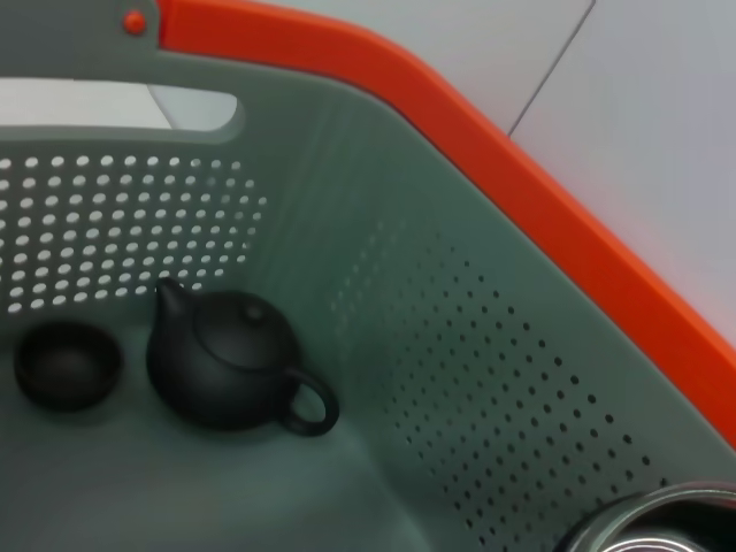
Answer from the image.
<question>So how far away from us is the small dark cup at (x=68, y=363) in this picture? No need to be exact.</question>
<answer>34 cm.</answer>
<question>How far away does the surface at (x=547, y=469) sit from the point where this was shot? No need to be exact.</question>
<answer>31 cm.</answer>
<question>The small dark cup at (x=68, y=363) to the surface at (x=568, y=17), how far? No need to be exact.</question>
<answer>28 cm.</answer>
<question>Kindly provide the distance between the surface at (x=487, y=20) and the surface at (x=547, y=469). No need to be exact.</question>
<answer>21 cm.</answer>
